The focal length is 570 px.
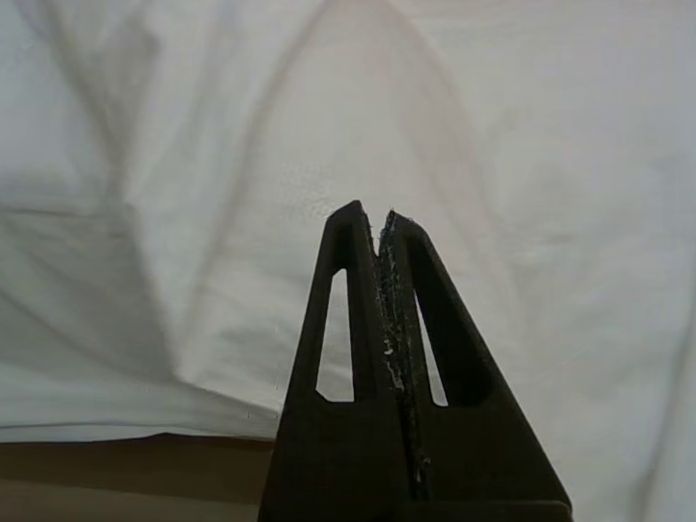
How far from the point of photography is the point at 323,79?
0.262 m

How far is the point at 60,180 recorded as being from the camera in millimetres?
357

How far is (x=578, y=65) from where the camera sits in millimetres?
347

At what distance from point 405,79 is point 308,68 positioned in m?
0.065

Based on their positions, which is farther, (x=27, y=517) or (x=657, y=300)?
(x=27, y=517)

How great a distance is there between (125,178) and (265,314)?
0.082 meters

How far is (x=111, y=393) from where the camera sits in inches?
18.37

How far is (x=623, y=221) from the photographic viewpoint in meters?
0.322

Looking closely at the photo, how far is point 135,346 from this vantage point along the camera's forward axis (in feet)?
1.417

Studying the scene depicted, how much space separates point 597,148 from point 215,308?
0.769ft

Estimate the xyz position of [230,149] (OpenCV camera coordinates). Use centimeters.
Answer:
(-4.8, -4.5, 23.2)

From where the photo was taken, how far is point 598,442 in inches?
12.01

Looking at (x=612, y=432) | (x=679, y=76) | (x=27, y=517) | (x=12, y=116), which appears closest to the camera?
(x=612, y=432)

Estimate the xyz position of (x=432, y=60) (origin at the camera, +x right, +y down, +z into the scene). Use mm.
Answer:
(53, -125, 357)

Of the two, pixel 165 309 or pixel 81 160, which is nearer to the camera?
pixel 165 309

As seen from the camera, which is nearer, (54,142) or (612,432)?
(612,432)

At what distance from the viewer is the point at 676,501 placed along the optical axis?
0.291 m

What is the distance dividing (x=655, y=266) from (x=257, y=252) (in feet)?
0.735

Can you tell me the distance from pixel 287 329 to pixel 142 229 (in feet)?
0.230

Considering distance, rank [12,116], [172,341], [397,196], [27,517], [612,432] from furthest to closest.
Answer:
[27,517] → [12,116] → [612,432] → [397,196] → [172,341]

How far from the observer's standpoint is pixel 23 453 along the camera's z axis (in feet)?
2.507

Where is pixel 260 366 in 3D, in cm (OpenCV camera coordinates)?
(-3.5, 4.2, 22.9)

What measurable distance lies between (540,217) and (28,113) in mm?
331
